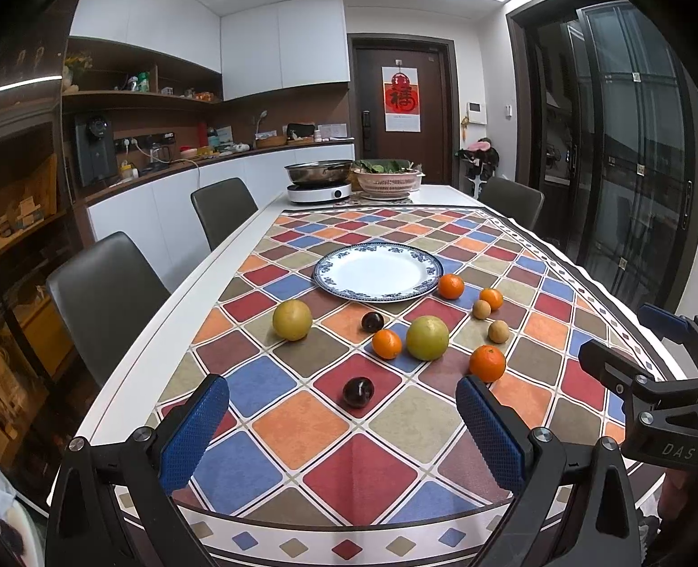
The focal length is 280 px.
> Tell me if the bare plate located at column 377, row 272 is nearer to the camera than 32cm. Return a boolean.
False
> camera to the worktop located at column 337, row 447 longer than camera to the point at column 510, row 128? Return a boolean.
False
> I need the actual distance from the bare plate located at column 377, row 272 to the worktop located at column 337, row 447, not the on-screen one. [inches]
12.5
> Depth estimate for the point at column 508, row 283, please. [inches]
16.7
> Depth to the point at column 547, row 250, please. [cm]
56.0
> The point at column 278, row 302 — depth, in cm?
40.8
